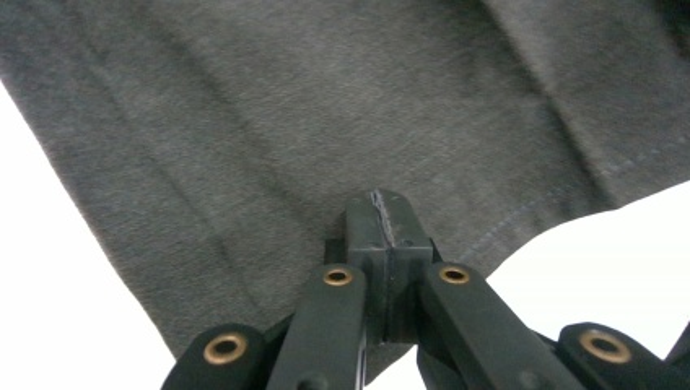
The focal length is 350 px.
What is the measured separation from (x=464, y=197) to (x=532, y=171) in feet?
0.134

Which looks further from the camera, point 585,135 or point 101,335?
point 585,135

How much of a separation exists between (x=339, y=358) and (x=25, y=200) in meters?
0.114

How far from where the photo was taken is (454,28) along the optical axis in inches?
6.14

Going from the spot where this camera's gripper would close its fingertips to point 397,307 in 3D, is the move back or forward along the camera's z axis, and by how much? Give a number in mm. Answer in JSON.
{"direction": "back", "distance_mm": 30}

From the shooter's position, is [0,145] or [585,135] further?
[585,135]

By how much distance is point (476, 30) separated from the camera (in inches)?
6.19

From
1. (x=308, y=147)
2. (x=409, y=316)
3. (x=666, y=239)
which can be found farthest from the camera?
(x=666, y=239)

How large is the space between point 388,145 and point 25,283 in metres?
0.124

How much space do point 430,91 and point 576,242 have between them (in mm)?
96

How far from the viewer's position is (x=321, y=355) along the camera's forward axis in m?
0.053

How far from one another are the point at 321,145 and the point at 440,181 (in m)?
0.050

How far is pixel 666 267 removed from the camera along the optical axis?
0.170 metres

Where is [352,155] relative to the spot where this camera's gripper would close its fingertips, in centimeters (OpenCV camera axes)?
(-0.7, -2.2, 1.5)

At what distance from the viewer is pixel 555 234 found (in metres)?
0.156

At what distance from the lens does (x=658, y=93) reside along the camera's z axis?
0.170 meters

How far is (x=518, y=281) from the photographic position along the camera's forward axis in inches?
5.59

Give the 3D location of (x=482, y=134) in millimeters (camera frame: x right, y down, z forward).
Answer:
(59, -27, 152)

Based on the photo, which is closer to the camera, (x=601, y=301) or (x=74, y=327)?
(x=74, y=327)

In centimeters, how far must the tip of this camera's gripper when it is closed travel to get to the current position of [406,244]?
3.1

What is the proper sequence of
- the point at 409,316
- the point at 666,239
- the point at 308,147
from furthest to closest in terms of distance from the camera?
the point at 666,239, the point at 308,147, the point at 409,316

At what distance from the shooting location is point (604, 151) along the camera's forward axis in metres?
0.162

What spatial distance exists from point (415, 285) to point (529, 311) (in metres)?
0.090

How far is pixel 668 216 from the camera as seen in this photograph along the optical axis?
17.5 centimetres

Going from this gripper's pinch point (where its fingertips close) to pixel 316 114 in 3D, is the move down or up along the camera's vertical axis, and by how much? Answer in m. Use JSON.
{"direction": "up", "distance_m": 0.037}

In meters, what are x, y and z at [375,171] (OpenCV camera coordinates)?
(0.011, -0.009, 0.131)

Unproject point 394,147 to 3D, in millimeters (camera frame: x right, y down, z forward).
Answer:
(19, -19, 136)
